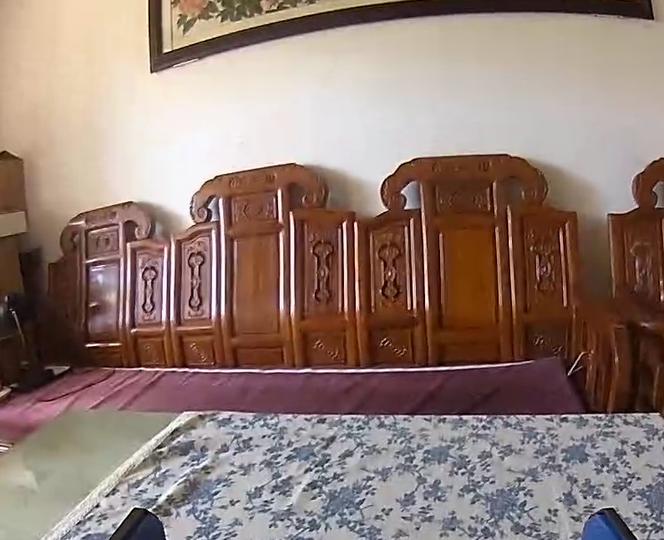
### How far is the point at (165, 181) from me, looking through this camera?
1.93 m.

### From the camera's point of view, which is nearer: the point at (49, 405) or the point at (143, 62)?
The point at (49, 405).

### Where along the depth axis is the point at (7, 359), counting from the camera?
1.77 m.

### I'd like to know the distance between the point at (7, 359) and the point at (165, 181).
0.95 m.

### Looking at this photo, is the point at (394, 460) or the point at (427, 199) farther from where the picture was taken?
The point at (427, 199).

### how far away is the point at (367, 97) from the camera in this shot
1.68 m.

